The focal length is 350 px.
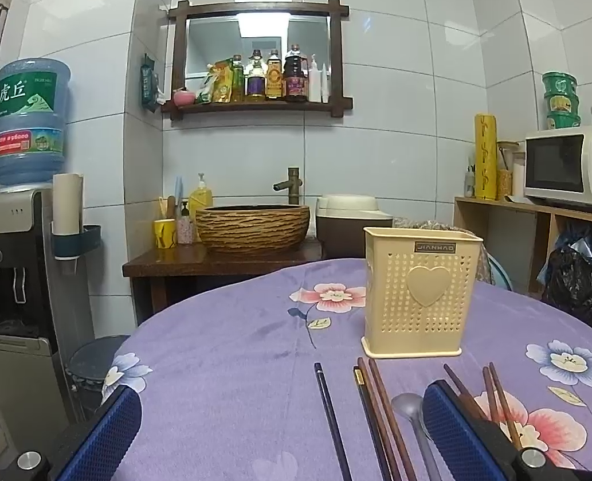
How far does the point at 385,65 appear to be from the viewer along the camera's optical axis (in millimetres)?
1380

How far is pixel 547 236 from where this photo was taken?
42.79 inches

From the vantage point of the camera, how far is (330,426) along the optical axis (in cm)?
27.7

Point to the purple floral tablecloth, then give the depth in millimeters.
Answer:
(235, 417), 289 millimeters

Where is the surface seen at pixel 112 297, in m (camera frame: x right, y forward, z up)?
(-0.601, 1.032, -0.175)

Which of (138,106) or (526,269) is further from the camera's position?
(526,269)

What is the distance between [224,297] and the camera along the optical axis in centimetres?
62.9

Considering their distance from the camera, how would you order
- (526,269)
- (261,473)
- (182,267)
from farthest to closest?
(526,269)
(182,267)
(261,473)

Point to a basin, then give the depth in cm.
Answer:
[251, 226], 100.9 cm

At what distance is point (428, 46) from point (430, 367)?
4.998 ft

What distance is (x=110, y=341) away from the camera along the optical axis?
976mm

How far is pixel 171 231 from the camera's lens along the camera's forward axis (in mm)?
1246

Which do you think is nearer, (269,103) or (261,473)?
(261,473)

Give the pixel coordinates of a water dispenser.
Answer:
(18, 268)

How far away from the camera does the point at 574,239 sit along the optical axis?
31.50 inches

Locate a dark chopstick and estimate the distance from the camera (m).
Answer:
(338, 452), 0.244 m

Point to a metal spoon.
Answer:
(424, 446)

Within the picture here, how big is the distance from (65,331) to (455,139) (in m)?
1.686

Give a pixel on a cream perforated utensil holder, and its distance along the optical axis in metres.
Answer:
[420,293], 0.392 metres

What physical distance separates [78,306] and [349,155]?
3.821ft

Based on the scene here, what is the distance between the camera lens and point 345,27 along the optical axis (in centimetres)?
134.5

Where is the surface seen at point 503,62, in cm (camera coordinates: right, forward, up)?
(92.8, 123.7, 83.4)

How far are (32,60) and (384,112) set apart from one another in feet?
4.343
